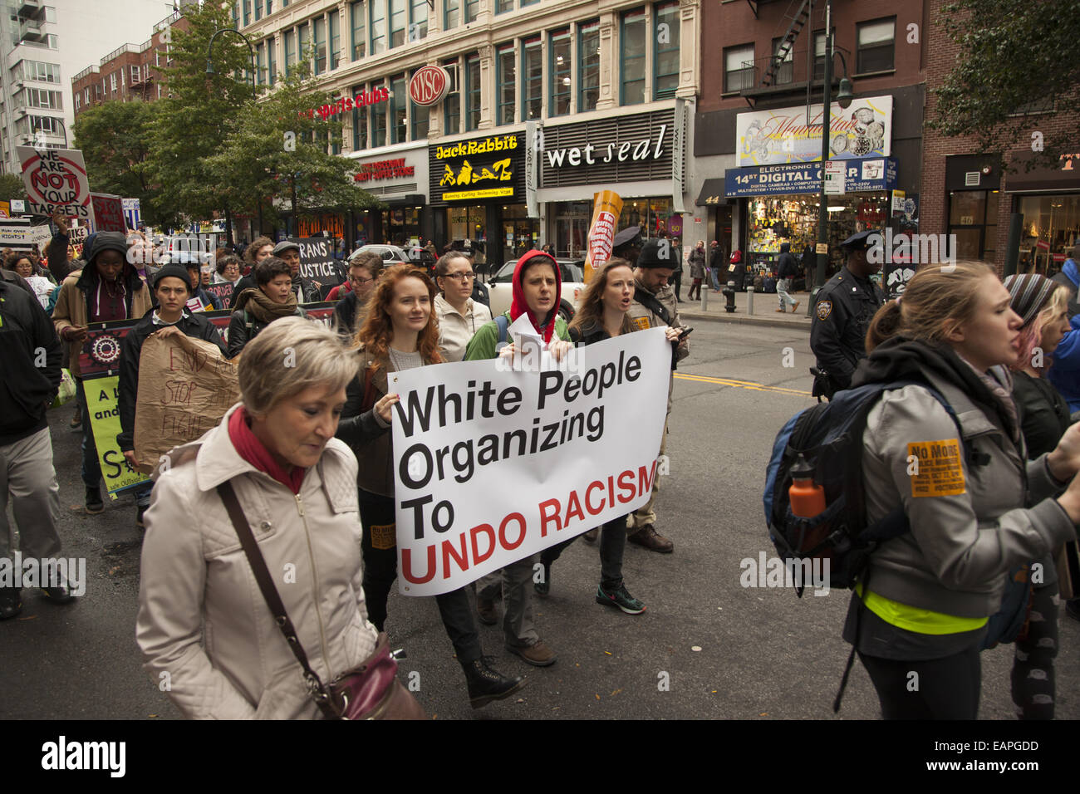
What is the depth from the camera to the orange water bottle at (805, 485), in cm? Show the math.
Opposite edges: (800, 453), (809, 518)
True size across the line of sight ≈ 18.0 cm
Size in the image = √((809 − 800)² + (518 − 453)²) = 66 px
Focal length ≈ 740 px
Depth = focal length × true size / size in the image = 740 × 18.0 / 66 = 201.8 cm
